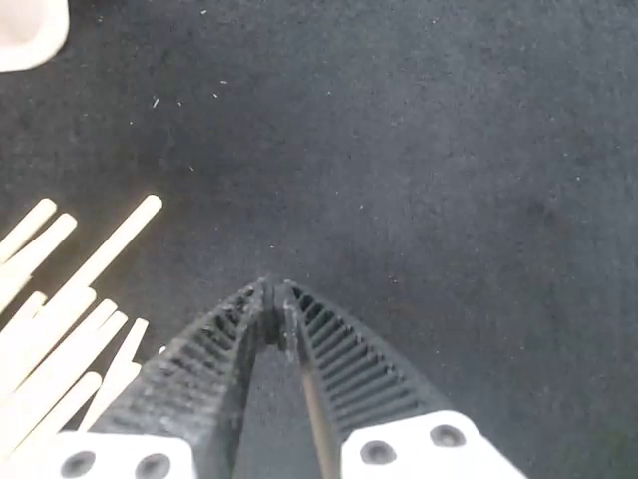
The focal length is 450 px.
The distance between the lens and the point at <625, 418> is 151 mm.
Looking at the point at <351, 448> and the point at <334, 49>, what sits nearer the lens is the point at <351, 448>.
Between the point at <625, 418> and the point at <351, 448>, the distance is 127 mm.
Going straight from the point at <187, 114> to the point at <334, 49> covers 60 mm.
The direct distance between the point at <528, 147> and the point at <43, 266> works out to 178 mm.
